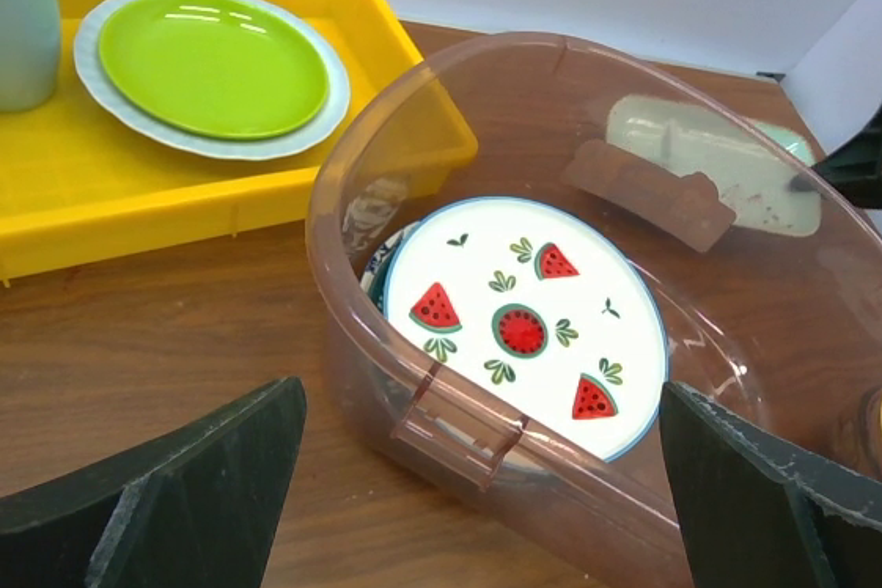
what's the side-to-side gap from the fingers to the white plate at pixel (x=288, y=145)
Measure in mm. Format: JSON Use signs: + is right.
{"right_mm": -149}
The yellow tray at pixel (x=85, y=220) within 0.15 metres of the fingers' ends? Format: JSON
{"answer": false}
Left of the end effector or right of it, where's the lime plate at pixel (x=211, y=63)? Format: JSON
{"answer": "left"}
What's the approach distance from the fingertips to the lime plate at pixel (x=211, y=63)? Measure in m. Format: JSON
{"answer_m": 0.342}
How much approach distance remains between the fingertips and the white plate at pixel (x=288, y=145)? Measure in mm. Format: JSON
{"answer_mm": 287}
